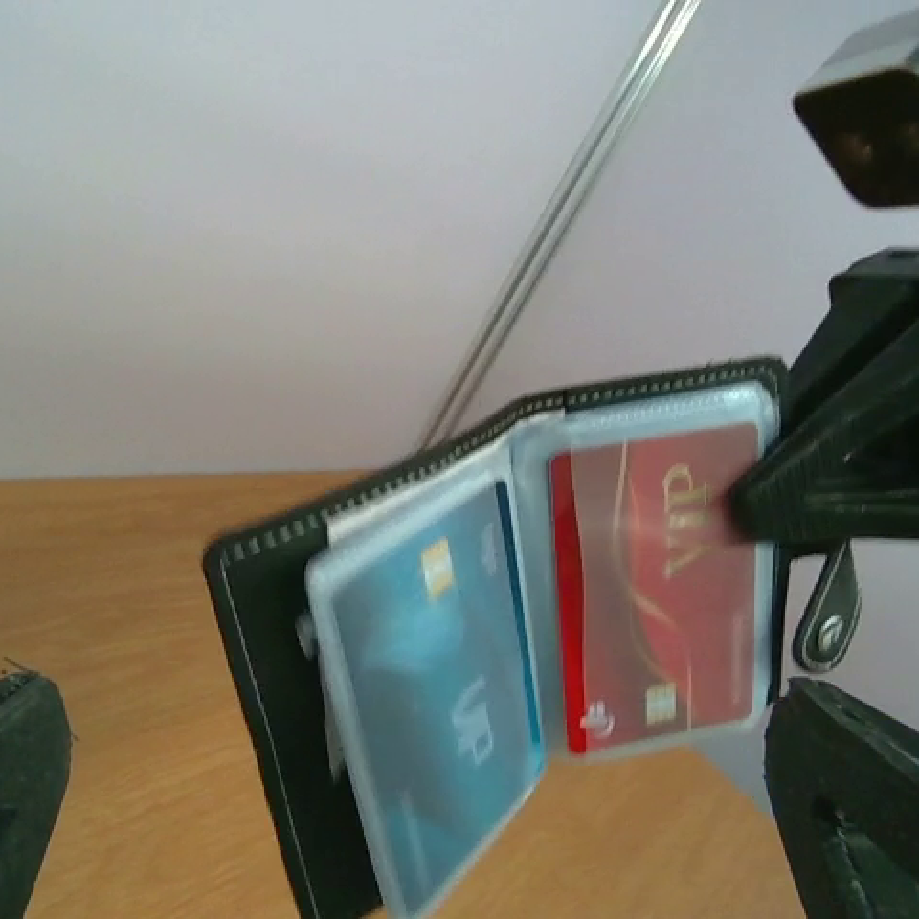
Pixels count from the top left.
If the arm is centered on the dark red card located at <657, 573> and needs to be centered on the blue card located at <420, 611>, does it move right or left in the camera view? left
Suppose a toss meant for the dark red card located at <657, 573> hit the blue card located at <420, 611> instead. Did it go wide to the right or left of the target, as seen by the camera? left
